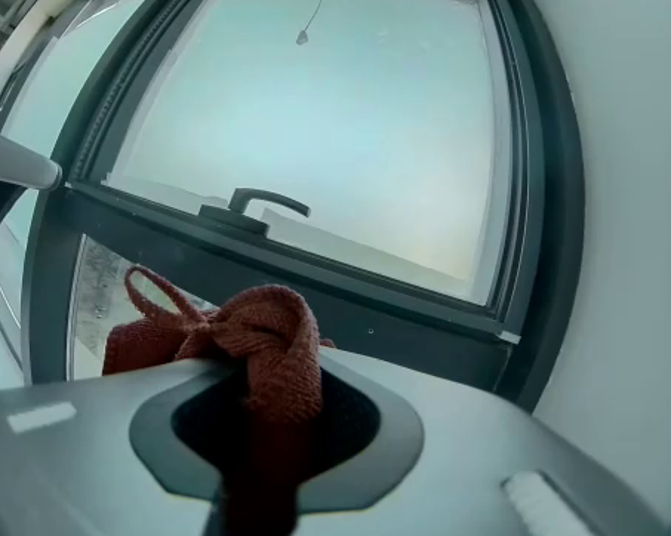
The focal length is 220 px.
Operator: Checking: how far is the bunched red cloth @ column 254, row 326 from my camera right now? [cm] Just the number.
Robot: 6.1
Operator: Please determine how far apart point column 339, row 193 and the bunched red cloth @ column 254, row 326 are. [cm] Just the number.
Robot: 30.2
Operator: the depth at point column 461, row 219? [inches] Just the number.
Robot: 13.2
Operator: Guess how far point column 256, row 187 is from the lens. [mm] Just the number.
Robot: 329
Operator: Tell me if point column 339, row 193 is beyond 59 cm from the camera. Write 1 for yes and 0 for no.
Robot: 0
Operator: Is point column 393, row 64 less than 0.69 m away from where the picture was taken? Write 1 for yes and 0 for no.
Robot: 1
